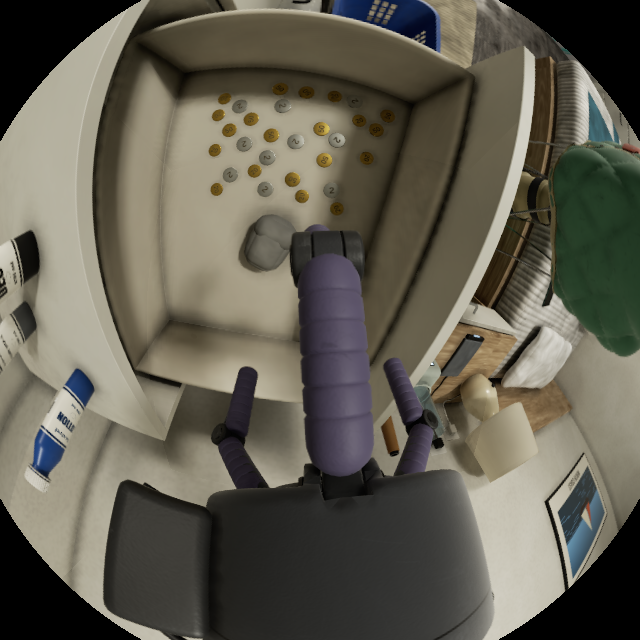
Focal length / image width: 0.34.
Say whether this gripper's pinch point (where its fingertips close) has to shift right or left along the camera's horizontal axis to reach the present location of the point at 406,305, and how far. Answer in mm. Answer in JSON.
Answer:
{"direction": "right", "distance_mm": 100}

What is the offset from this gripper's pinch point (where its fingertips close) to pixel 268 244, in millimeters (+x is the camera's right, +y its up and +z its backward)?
(-73, 117, -166)

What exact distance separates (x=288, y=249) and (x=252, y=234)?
59mm

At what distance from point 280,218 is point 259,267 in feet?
0.270

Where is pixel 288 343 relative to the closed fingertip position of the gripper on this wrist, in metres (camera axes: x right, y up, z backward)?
(-0.066, -0.040, -0.324)

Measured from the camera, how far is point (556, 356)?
699 mm

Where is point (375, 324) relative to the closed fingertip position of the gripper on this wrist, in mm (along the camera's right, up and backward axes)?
(76, 3, -166)

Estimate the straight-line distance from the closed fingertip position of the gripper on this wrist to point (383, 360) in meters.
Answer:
0.173

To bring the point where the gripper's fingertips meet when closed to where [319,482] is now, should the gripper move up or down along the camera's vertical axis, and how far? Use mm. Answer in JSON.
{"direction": "down", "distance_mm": 23}

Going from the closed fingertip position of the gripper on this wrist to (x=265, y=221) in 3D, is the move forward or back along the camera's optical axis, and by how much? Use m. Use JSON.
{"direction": "forward", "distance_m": 0.150}

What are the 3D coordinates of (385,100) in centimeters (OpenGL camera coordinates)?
(10.1, 33.8, -20.8)

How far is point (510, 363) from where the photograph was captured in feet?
2.784

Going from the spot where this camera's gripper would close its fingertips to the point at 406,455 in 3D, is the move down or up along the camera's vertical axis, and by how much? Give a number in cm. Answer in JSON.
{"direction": "down", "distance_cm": 5.4}

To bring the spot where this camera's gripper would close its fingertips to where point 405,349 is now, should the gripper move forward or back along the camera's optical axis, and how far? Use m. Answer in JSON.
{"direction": "forward", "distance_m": 0.099}

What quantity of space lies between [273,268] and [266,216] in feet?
0.268

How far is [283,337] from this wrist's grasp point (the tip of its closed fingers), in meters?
0.337

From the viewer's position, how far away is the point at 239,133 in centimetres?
23.3

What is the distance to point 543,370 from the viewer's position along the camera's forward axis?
744 mm

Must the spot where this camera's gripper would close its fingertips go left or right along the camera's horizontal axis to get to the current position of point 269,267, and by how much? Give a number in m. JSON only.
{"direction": "left", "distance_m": 0.077}

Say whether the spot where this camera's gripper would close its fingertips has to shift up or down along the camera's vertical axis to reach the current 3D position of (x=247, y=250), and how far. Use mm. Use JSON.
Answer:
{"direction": "up", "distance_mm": 114}
